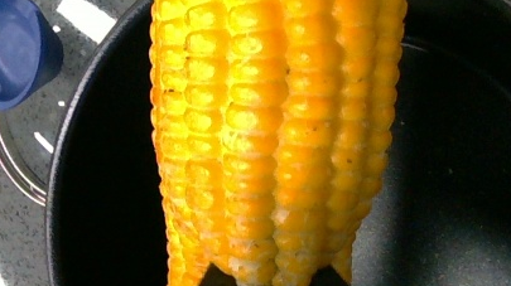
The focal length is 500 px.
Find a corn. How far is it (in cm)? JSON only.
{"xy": [279, 10], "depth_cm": 8.1}
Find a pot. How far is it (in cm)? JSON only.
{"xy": [483, 253], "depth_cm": 18.0}
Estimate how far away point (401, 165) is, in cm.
19.5
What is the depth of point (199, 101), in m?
0.09
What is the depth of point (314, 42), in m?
0.08
